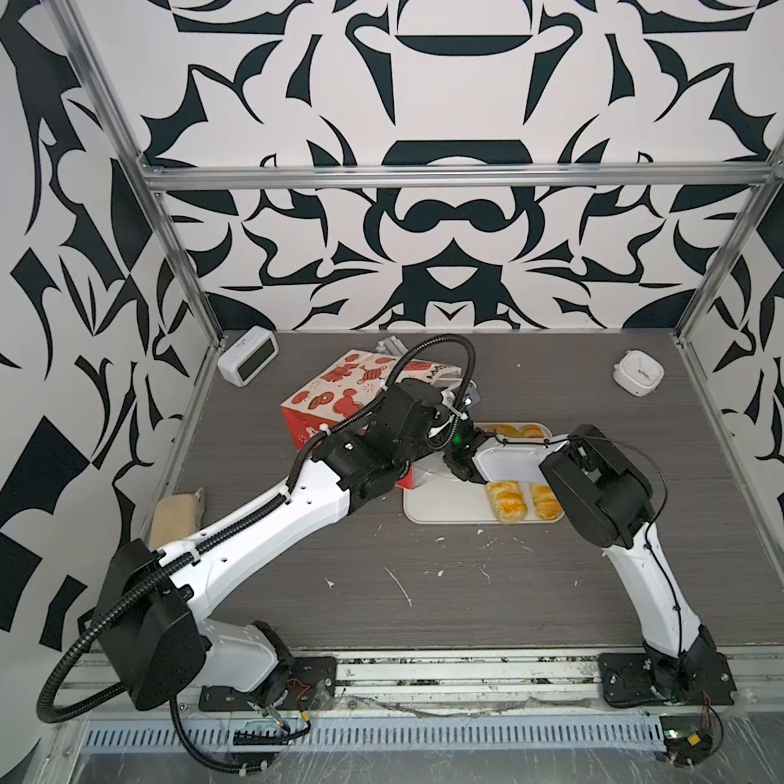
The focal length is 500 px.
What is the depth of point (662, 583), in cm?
62.3
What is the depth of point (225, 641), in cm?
53.8
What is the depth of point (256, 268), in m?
1.131
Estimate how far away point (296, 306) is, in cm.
121.5
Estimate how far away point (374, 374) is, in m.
0.908
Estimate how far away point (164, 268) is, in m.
1.062
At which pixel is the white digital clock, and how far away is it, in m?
(249, 353), 1.089 m
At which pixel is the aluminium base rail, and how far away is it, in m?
(492, 700), 0.741 m
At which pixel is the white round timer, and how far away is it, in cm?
(638, 372), 111.0 cm
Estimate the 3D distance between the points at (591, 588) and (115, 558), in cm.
72.0
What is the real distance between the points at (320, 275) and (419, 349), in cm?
67.2
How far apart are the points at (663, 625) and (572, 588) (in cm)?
22.6
